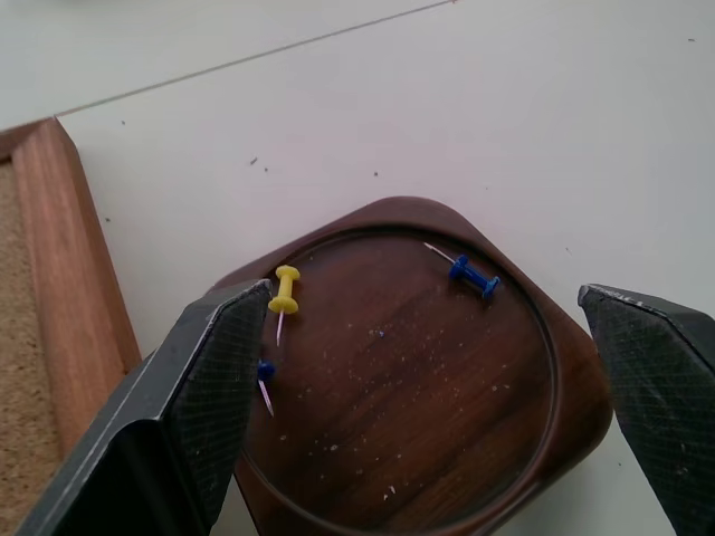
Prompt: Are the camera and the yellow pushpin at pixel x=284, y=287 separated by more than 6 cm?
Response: yep

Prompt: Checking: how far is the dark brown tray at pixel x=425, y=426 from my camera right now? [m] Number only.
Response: 0.11

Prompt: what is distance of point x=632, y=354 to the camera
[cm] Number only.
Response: 8

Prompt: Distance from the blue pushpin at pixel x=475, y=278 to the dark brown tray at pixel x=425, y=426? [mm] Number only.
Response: 46

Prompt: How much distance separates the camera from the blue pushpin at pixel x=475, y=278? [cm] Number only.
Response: 13

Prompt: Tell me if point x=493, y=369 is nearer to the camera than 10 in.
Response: yep

